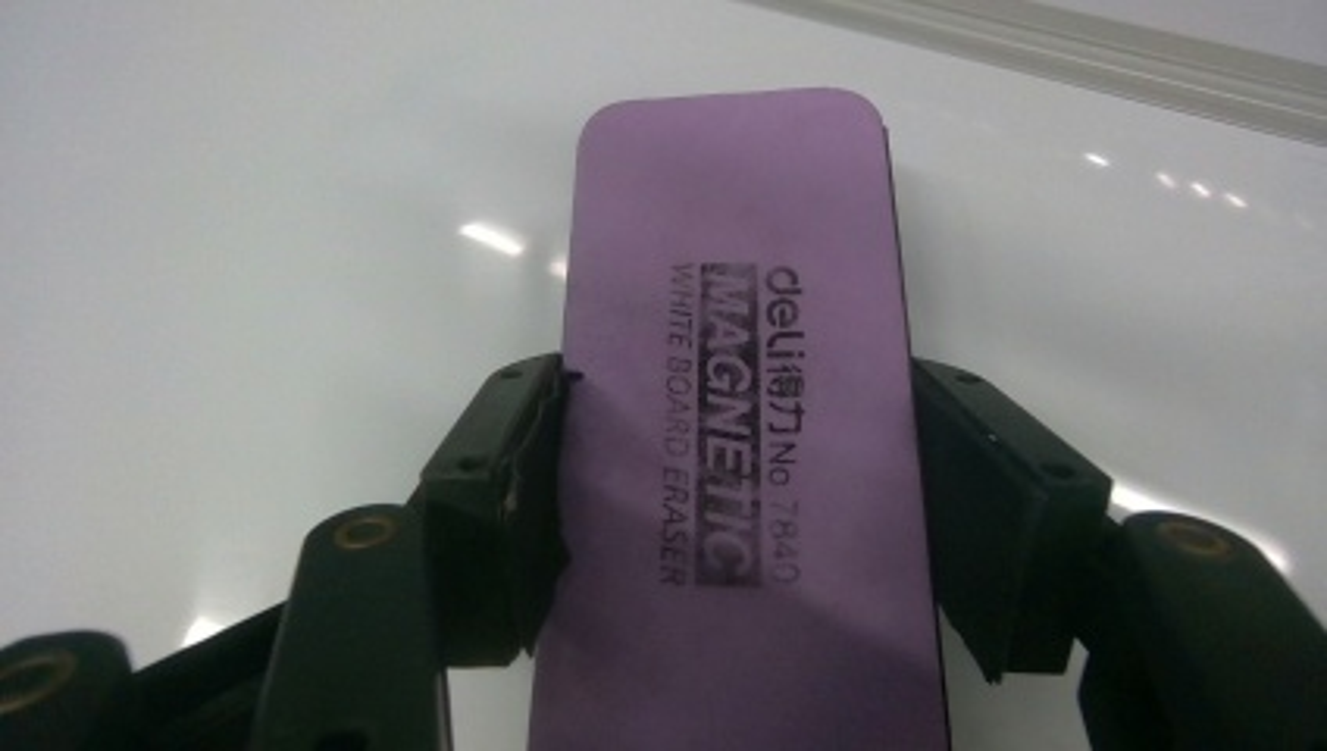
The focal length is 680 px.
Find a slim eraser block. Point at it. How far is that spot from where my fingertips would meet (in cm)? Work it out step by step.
Where the fingertips would meet: pixel (715, 427), depth ≈ 11.2 cm
Slim eraser block: pixel (740, 633), depth ≈ 7.7 cm
Forward = object depth - fingertip depth = 7.7 - 11.2 = -3.5 cm
Right of the fingertips ≈ 0.0 cm
Down from the fingertips ≈ 2.1 cm
Distance = √(forward² + right² + down²) = √((-3.5)² + 0.0² + 2.1²) = 4.1 cm
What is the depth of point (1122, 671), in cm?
6.3
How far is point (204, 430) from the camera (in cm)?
13.4
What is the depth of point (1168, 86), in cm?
13.8
